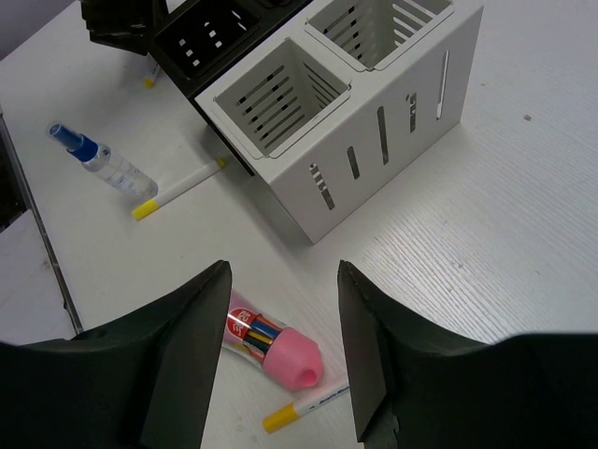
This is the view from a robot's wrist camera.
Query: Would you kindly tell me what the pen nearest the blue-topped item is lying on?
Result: The pale tabletop.
Query: Give the depth of the pink patterned cylinder near (281, 347) relative to the camera. In centimetres, please. Number only.
Result: 28.6
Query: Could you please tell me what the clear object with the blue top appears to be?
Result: It appears to be a small clear bottle, possibly a spray bottle.
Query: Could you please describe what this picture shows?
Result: A gripper's two dark fingers reach over a pale tabletop holding a pink bottle-like object, white pens with yellow ends, a clear bottle with a blue top, and white and black slotted containers.
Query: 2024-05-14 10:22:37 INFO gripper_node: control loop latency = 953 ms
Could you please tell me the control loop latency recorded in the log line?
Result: The recorded control loop latency is 953 ms.
